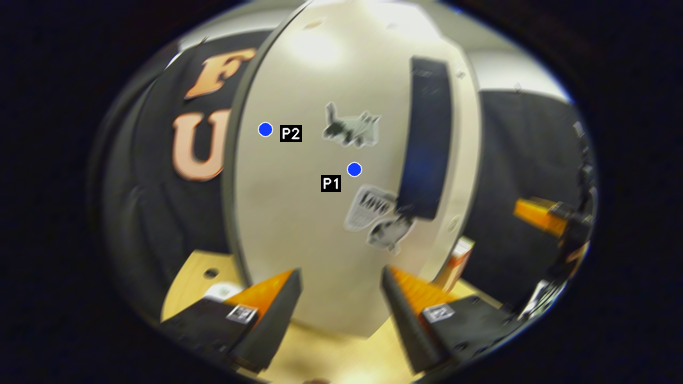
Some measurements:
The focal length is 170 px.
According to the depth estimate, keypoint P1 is 7 inches from the camera.
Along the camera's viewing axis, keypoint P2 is 6 inches out.
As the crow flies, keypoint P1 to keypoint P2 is 4 inches.
